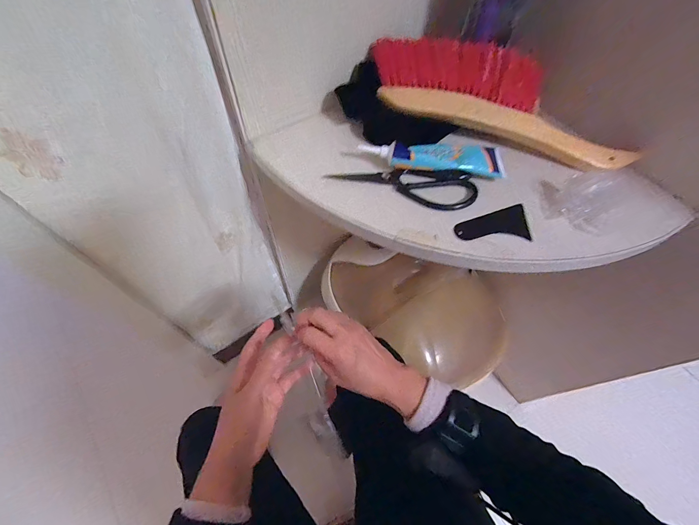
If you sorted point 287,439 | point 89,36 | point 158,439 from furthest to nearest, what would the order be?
point 158,439 → point 287,439 → point 89,36

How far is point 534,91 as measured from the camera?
16.87 inches

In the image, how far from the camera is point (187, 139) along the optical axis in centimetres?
41.1

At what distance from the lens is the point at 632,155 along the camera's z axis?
41.2 centimetres

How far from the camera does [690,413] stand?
54.7cm

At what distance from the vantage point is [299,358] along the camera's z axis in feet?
1.36

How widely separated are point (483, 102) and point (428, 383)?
0.37 m

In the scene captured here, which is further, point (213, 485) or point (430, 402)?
point (430, 402)

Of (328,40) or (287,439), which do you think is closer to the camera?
(328,40)

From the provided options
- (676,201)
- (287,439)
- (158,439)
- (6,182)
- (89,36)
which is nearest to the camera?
(89,36)

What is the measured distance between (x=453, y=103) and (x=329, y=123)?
0.17m

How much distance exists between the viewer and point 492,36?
420 millimetres

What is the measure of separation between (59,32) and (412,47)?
37.7cm

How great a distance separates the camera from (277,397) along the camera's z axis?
38.1 centimetres

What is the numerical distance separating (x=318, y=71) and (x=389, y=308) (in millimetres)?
501

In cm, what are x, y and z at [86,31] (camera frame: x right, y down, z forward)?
(-23.6, -20.7, 28.9)

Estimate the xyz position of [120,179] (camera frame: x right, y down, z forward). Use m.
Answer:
(-0.287, -0.104, 0.405)

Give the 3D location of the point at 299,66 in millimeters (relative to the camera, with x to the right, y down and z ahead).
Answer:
(-69, -266, 439)

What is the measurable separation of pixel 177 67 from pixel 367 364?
38.3cm

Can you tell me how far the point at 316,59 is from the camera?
1.444 ft

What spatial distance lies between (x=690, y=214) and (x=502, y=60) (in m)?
0.32

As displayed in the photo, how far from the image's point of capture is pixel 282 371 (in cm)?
40.0

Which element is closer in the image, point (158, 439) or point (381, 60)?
point (381, 60)
